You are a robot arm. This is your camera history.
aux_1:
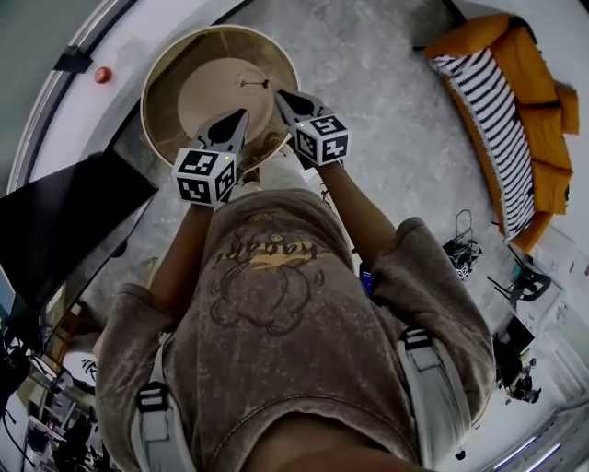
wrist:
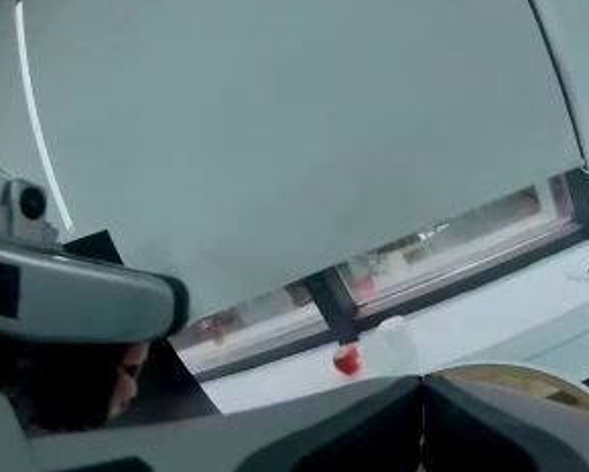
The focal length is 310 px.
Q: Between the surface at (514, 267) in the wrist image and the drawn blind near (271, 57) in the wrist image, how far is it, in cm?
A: 96.8 centimeters
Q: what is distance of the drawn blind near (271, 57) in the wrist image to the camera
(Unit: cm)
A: 80.1 centimeters
